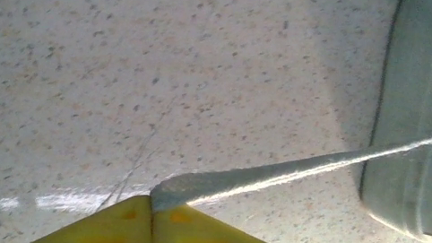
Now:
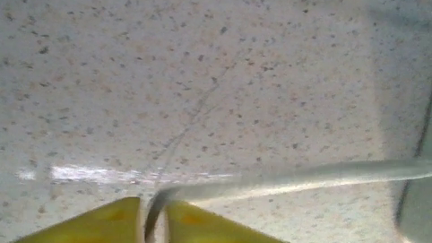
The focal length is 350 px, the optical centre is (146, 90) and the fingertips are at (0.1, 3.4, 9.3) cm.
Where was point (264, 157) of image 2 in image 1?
[232, 157]
